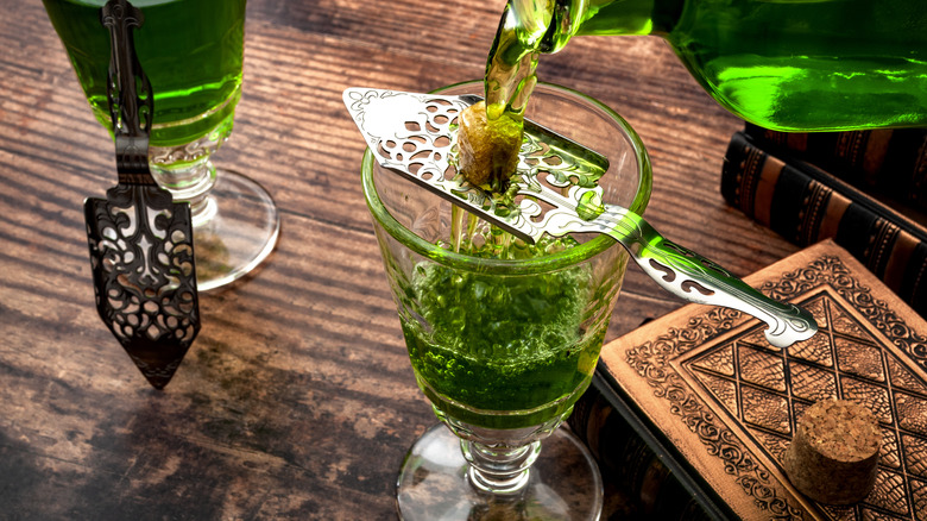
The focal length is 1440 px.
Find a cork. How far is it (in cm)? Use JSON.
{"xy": [834, 452], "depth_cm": 46.1}
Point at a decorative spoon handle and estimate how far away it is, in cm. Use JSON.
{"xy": [708, 281], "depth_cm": 40.7}
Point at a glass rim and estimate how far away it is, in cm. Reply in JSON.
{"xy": [512, 263], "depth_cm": 40.6}
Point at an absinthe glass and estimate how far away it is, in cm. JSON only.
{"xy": [505, 331], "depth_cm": 43.8}
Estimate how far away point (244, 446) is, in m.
0.53
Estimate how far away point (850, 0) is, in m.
0.42
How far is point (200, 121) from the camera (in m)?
0.56
